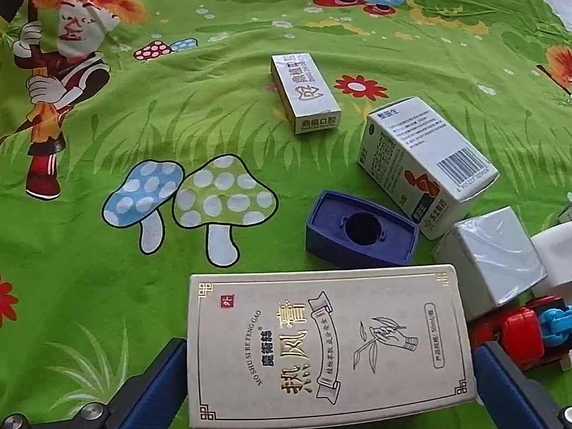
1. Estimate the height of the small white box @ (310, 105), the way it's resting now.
1.5 cm.
